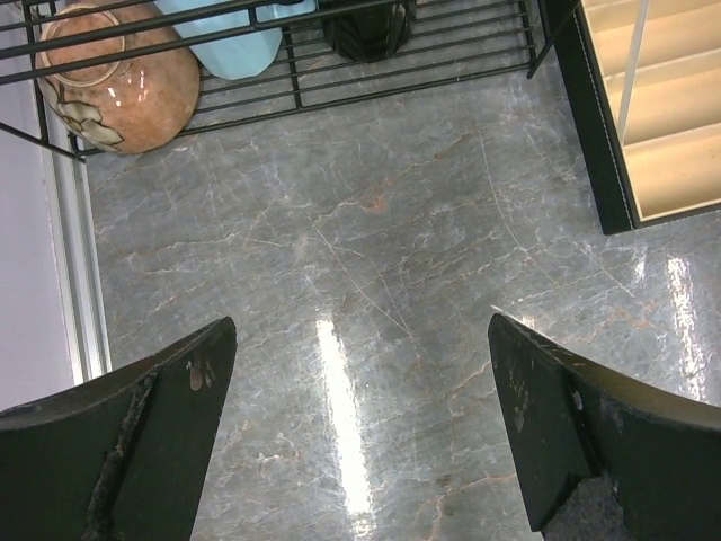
- What's the range from the camera to point 593,56? Use cm. Reply in plain English.
- The estimated depth of point 593,56 from the camera is 35.1 centimetres.
- Ranking point 683,49 and point 153,505 by distance from the camera, which comes out farther? Reply in plain English.
- Depth comparison of point 683,49 and point 153,505: the farther is point 683,49.
- How far off is point 400,201 from whoever took this picture? Use cm. Reply in plain English.
- From where the picture was taken, point 400,201 is about 39.9 centimetres away.
- Checking: how far is point 30,334 from my camera right now? Use cm. Reply in plain English.
- Point 30,334 has a depth from the camera of 36.2 centimetres.
